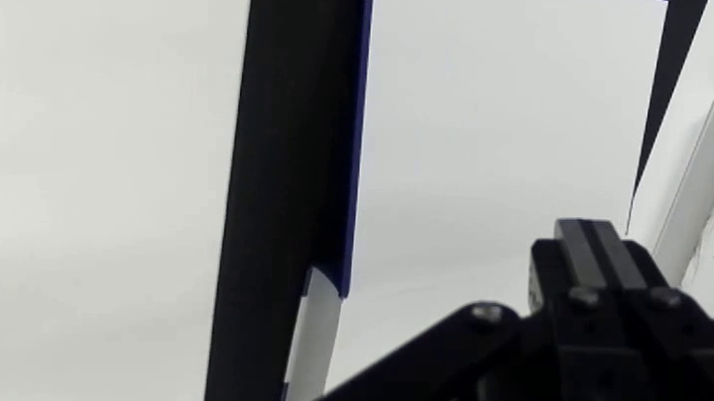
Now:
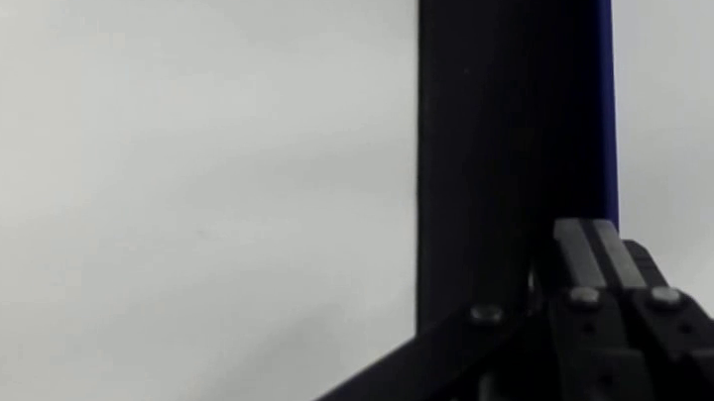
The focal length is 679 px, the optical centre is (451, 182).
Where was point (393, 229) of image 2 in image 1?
[204, 218]
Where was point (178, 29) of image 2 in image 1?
[82, 86]
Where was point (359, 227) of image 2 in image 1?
[179, 212]
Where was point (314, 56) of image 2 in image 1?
[163, 110]
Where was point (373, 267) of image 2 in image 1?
[186, 239]
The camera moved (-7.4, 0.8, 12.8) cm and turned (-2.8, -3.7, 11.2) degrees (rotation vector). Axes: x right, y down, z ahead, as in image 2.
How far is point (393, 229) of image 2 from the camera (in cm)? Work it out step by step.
In image 1: (204, 218)
Lens distortion: small
With the camera's turn undone = (204, 218) rotated by (2.8, 3.7, -11.2) degrees = (261, 227)
Parallax in x = 261 - 393 = -132 px
Pixels from centre = 261 - 451 = -190 px
Depth = (focal length · move right - pixels from centre · move ahead) / parallax = (679 · (-7.4) - (-190) · 12.8) / (-132) = (-5024.6 - (-2432)) / (-132) = -2592.6 / (-132) = 19.6 cm
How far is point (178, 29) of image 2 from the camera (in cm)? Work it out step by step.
In image 1: (82, 86)
Lens distortion: small
With the camera's turn undone = (82, 86) rotated by (2.8, 3.7, -11.2) degrees = (121, 123)
Parallax in y = 123 - 29 = 94 px
Pixels from centre = 123 - 182 = -59 px
Depth = (focal length · move down - pixels from centre · move ahead) / parallax = (679 · 0.8 - (-59) · 12.8) / 94 = (543.2 - (-755.2)) / 94 = 1298.4 / 94 = 13.8 cm
